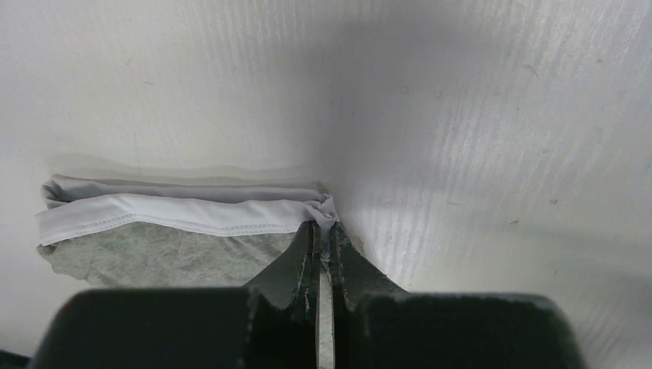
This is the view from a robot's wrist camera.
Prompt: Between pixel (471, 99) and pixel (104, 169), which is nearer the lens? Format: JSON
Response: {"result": "pixel (471, 99)"}

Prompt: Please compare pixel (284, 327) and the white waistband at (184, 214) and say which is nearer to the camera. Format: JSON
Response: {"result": "pixel (284, 327)"}

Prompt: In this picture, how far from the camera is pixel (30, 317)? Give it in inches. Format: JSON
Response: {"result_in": 12.1}

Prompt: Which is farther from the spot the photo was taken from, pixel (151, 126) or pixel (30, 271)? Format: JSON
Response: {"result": "pixel (30, 271)"}

